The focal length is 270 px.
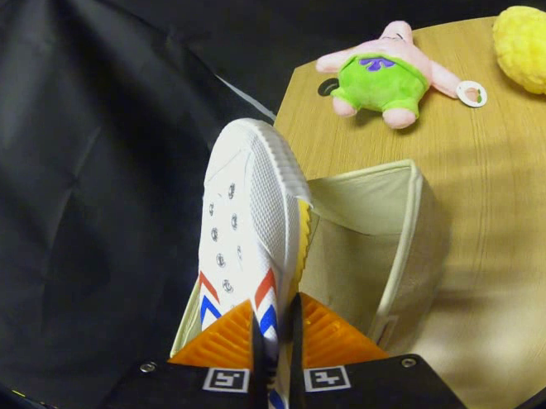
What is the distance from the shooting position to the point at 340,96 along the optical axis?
1.192 feet

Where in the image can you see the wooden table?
(534, 221)

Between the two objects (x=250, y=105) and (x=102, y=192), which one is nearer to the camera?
(x=102, y=192)

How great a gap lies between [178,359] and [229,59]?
984 mm

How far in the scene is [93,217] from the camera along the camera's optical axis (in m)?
0.646

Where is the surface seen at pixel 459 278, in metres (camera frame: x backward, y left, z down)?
(-0.239, -0.204, 0.098)

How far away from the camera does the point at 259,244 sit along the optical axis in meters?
0.123

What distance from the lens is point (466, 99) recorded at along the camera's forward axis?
28.4 cm

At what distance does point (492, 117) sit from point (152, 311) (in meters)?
0.940

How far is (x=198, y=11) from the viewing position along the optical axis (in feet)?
2.023

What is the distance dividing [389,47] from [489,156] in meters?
0.223

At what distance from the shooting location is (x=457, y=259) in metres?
0.249

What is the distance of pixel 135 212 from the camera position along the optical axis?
72.1cm

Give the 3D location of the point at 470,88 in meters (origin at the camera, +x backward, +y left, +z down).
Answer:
(-0.279, -0.285, -0.184)

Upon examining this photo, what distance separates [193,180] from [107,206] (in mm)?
291

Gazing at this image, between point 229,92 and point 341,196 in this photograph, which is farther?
point 229,92

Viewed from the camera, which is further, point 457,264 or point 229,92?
point 229,92

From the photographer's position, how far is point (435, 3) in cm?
36.2
